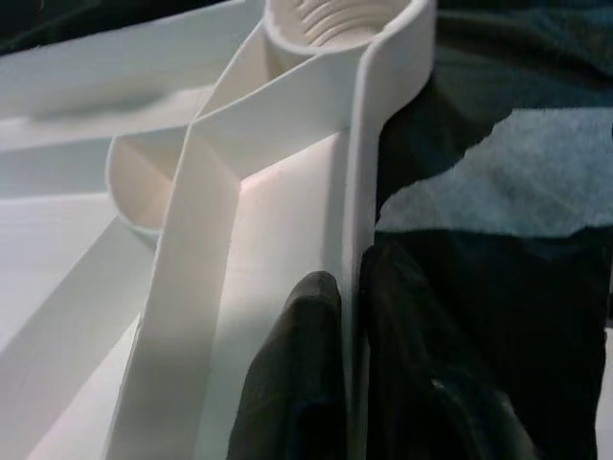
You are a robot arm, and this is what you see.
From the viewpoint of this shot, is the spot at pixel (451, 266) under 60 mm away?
no

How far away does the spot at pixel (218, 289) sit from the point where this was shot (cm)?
13.1 cm from the camera.

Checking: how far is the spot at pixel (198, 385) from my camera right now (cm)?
Estimated at 11.4 cm.

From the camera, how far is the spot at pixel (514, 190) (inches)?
Approximately 4.1 in.

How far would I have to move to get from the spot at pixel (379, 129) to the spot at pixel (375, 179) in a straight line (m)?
approx 0.020 m

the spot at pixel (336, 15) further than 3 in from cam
yes

